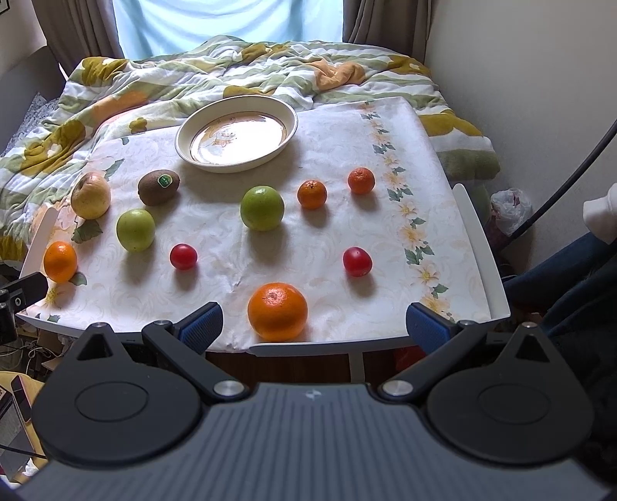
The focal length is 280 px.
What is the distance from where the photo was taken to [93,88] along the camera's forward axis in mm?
829

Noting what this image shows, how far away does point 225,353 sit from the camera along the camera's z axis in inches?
11.46

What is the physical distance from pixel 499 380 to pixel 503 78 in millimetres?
1046

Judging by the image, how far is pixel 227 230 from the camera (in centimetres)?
34.7

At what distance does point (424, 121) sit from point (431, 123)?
0.064 feet

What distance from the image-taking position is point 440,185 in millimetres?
381

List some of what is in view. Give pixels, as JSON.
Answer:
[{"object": "wall", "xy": [540, 77]}]

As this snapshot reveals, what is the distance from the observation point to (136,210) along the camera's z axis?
31.0cm

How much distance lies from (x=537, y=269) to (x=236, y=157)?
1.770 feet

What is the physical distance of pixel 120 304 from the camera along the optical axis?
0.938 ft

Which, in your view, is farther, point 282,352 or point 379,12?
point 379,12

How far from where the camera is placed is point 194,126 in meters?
0.445

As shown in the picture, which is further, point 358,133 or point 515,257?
point 515,257

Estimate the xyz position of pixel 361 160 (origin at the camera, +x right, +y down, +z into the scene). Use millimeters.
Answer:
(76, -115, 420)

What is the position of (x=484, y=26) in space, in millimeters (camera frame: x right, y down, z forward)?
(626, -763, 685)

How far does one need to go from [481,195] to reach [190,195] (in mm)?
709

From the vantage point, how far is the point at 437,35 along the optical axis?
1.020 m

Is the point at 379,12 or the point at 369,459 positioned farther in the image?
the point at 379,12
